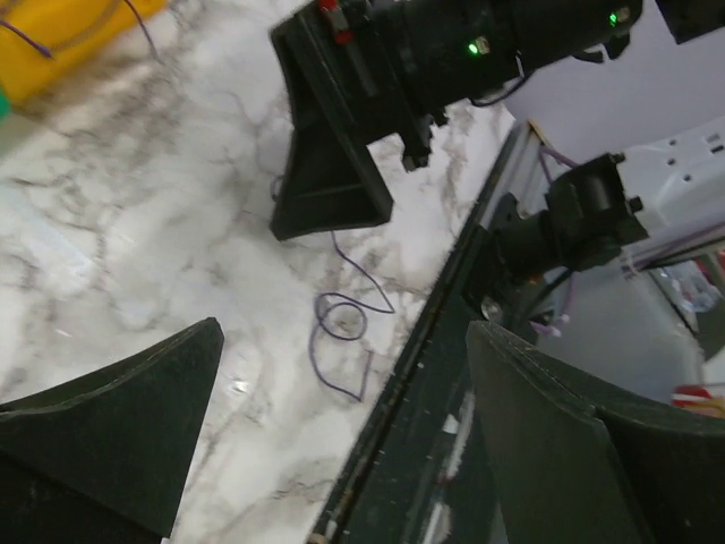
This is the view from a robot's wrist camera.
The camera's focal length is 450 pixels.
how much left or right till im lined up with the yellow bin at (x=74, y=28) left by 13.9 cm
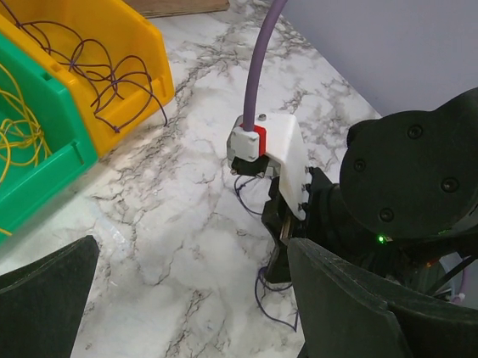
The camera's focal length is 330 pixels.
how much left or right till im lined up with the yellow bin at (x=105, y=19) left by 9.4 cm
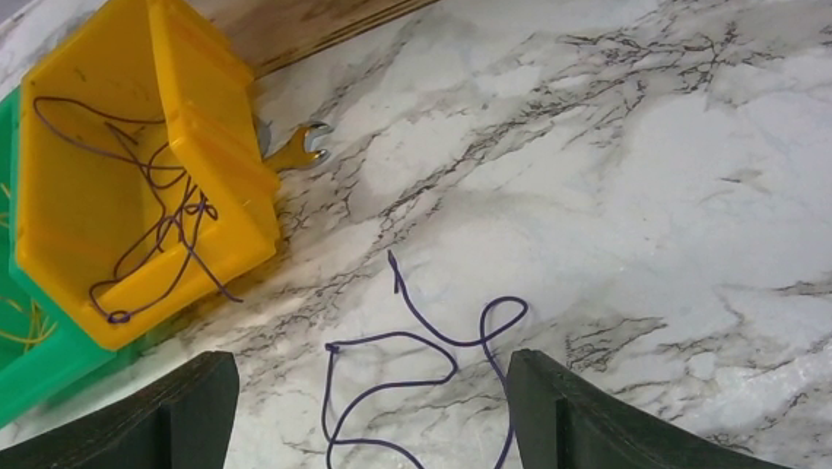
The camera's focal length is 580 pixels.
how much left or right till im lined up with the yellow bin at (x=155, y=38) left by 11.5 cm
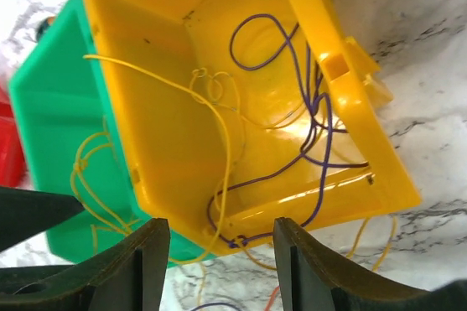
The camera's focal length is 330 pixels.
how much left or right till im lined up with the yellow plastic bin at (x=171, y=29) left by 3.6 cm
